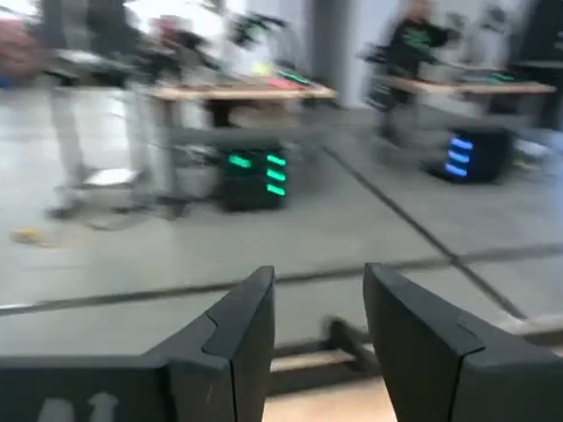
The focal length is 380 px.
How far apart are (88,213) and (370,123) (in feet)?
12.55

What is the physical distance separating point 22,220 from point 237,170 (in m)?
1.49

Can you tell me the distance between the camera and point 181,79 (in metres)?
2.93

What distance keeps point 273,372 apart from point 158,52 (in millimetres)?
2880

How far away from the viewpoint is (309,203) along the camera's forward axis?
2.93 metres

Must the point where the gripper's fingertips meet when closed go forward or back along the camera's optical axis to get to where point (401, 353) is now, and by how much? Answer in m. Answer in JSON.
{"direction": "back", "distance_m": 0.030}

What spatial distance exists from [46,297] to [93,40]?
1.67 m

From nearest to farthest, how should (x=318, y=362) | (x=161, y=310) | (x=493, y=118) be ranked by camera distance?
(x=318, y=362), (x=161, y=310), (x=493, y=118)

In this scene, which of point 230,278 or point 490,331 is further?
point 230,278

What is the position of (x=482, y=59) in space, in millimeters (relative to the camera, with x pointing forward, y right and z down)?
(3726, 1986, -1499)

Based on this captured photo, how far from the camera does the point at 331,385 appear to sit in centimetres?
37.3

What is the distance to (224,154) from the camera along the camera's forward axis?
8.543 ft

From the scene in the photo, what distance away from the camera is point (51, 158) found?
3.73 m

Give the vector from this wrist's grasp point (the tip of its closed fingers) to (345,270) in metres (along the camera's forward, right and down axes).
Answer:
(1.998, 0.345, 0.309)

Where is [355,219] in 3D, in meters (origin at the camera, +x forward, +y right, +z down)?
(2.691, 0.528, 0.063)

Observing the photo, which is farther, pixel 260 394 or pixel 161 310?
pixel 161 310

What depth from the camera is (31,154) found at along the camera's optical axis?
3824mm

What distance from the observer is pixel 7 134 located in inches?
174.10

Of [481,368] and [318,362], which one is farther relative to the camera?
[318,362]

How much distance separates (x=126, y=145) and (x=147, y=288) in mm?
2330

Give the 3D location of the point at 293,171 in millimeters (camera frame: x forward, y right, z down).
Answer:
(3546, 116, -365)

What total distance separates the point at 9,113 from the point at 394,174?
17.149 ft

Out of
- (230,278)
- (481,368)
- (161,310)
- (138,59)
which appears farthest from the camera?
(138,59)

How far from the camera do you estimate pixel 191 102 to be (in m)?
2.85

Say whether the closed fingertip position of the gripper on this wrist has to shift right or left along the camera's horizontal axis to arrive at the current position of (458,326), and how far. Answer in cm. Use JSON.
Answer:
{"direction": "right", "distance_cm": 2.1}

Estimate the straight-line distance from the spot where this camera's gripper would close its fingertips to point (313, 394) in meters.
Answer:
0.31

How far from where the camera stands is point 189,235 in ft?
8.04
